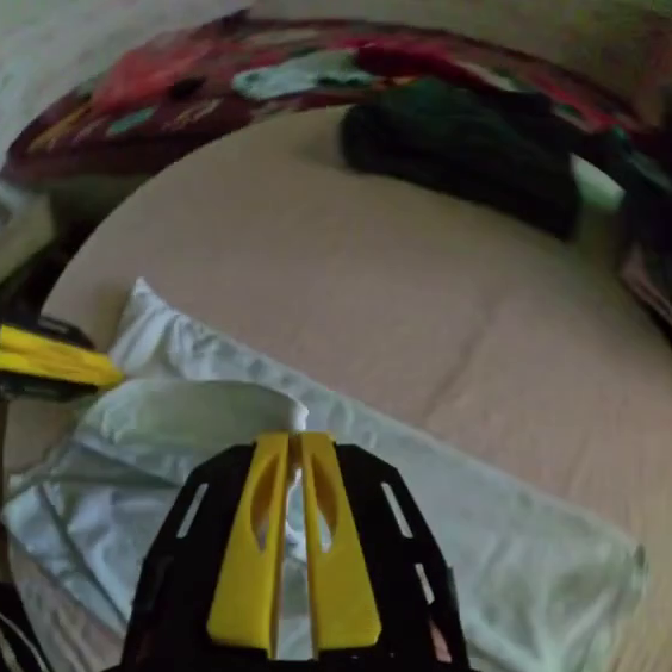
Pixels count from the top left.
**Question:** What is the depth value of the spot at (570,361)? [cm]
**Answer:** 28.5

**Question:** Please report the distance between the lens and the spot at (509,561). [cm]
**Answer:** 19.2

**Question:** Looking at this photo, would you say the spot at (286,364) is nearer to the camera than the spot at (532,249)? (yes/no)
**Answer:** yes

**Question:** Depth to the spot at (329,225), please. [cm]
**Answer:** 37.6

**Question:** the depth at the spot at (396,593)? [cm]
**Answer:** 5.4

**Question:** Give me the range from the camera to the spot at (523,641). [cm]
**Answer:** 15.6

**Question:** Give the 3D distance separating the spot at (396,593) and the spot at (532,249). [cm]
**Answer:** 40.5

